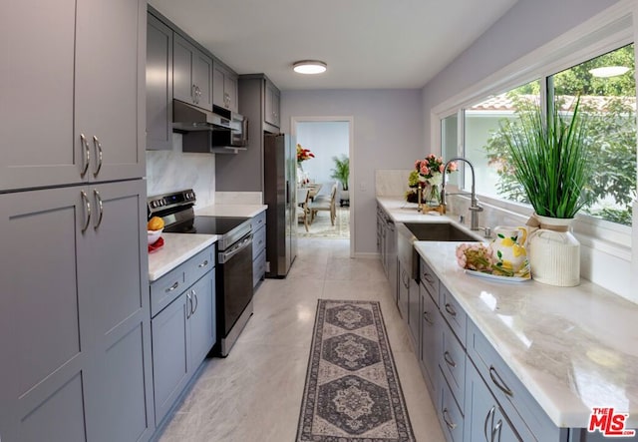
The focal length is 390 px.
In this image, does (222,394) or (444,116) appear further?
(444,116)

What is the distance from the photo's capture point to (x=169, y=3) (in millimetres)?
2545

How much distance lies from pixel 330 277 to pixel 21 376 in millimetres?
3814

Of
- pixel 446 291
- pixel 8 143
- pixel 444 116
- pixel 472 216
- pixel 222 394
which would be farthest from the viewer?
pixel 444 116

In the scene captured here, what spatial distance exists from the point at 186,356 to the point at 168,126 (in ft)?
5.24

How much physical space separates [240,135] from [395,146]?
7.85 feet

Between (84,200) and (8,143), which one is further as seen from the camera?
(84,200)

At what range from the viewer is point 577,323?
3.98 ft

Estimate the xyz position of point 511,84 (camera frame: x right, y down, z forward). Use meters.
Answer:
(1.36, -0.96, 2.73)

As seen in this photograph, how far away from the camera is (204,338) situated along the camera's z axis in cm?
248

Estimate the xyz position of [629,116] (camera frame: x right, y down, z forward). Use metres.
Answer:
(1.32, -0.45, 1.65)

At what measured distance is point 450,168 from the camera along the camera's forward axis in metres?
3.74

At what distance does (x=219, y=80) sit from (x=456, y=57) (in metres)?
2.35

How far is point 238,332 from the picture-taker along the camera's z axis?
305cm

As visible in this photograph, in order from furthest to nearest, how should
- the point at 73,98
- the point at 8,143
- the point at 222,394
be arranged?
the point at 222,394 > the point at 73,98 > the point at 8,143

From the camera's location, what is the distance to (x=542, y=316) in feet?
4.13

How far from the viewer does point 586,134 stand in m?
1.85

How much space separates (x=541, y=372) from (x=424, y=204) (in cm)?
336

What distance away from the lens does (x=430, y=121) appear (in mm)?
4949

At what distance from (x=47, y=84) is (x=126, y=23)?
0.57 m

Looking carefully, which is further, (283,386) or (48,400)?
(283,386)

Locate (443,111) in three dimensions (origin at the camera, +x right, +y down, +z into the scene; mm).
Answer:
(1436, -1269, 4473)

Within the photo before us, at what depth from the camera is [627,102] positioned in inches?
65.3
